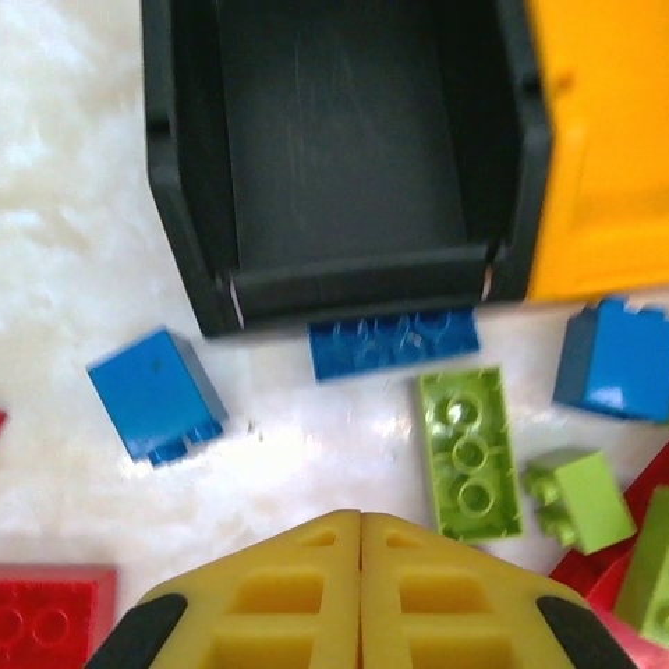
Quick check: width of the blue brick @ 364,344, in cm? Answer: around 1.9 cm
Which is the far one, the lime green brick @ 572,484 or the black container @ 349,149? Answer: the black container
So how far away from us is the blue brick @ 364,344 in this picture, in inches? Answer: around 8.2 in
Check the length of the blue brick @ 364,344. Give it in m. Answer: around 0.063 m
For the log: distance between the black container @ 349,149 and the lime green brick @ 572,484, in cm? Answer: around 16.4 cm
